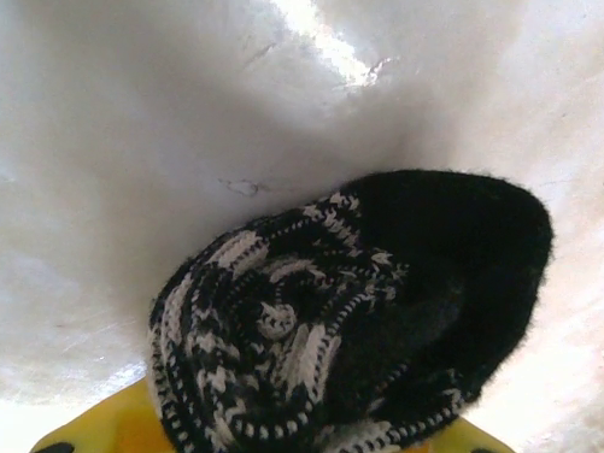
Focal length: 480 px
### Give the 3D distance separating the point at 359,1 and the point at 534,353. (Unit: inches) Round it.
6 in.

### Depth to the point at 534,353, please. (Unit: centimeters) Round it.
17 cm.

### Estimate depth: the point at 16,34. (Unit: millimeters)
54 mm.

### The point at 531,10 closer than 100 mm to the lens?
Yes.

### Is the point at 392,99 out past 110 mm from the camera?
No.

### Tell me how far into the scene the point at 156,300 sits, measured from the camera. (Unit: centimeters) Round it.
9 cm.

